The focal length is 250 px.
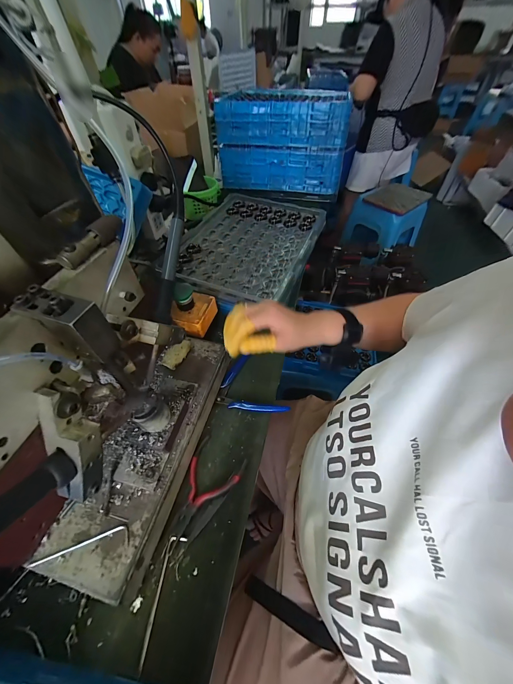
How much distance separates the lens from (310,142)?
0.690 metres

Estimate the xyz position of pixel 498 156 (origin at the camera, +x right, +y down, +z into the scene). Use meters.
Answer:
(1.661, -1.272, 1.721)

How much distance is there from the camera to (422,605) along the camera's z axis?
0.172 meters

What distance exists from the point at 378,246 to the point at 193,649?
1101 mm

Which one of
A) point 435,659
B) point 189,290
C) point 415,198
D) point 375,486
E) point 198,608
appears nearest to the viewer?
point 435,659

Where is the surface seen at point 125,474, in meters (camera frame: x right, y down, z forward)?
(-0.143, 0.145, 0.275)

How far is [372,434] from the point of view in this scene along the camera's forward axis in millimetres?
249

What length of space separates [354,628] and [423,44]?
2468 millimetres

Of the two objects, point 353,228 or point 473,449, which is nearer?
point 473,449

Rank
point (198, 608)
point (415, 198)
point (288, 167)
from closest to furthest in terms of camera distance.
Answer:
point (198, 608), point (288, 167), point (415, 198)

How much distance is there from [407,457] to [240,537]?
0.206 meters

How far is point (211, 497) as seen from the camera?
30.3cm

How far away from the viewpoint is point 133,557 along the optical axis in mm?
241

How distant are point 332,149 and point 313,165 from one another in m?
0.059

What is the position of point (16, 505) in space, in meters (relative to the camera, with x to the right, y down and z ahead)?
(-0.142, 0.097, 0.149)

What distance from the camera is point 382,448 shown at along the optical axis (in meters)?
0.237

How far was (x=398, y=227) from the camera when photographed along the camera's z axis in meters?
1.341

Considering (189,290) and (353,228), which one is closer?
(189,290)

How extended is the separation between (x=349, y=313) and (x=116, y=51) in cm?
262.9

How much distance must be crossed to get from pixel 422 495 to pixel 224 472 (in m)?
0.224

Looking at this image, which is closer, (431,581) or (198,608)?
(431,581)

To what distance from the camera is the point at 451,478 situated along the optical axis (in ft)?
0.593

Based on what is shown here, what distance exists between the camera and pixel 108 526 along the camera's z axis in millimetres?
255
